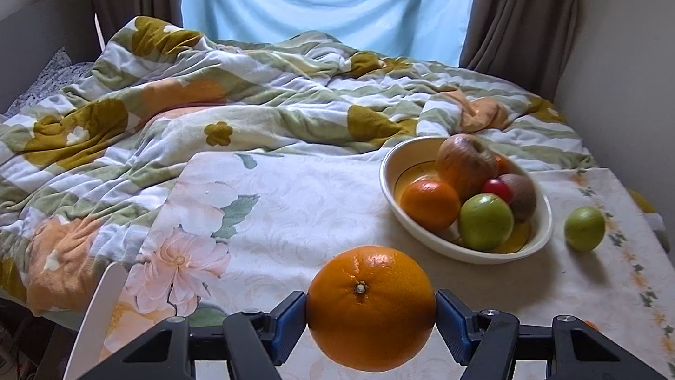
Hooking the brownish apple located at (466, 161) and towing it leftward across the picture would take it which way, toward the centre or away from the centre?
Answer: Toward the centre.
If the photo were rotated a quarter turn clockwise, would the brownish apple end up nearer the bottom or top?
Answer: Bottom.
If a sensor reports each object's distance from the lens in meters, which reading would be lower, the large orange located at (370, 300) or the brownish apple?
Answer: The large orange.
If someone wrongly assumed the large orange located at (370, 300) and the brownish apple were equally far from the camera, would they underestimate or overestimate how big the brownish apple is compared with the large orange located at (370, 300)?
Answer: Underestimate.
